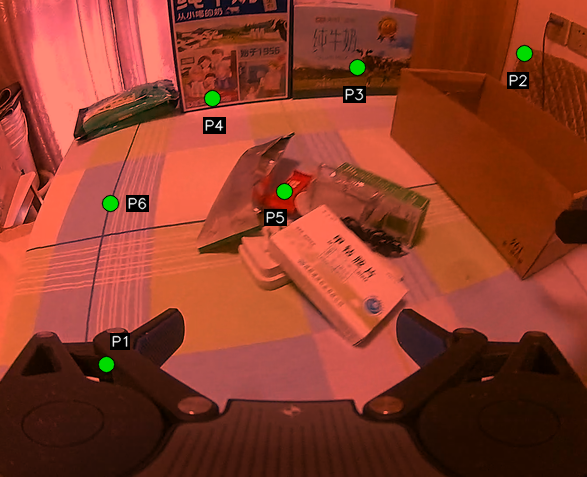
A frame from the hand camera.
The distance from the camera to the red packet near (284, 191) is 39.5 cm.
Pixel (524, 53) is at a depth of 68.7 cm.
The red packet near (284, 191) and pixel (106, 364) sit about 33.3 cm from each other.
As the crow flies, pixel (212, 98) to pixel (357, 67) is 30.4 cm.
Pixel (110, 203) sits 40.0 cm from the camera.
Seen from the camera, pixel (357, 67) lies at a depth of 60.3 cm.
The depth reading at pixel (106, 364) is 7.8 cm.
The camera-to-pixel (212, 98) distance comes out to 58.0 cm.
